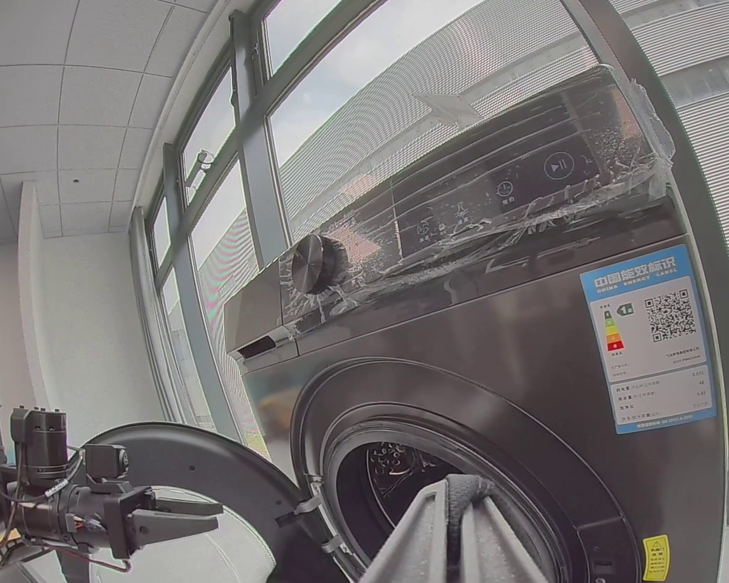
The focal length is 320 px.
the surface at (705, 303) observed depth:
4.3 inches.
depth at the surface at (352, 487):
15.7 inches.
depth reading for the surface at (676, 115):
15.3 inches.
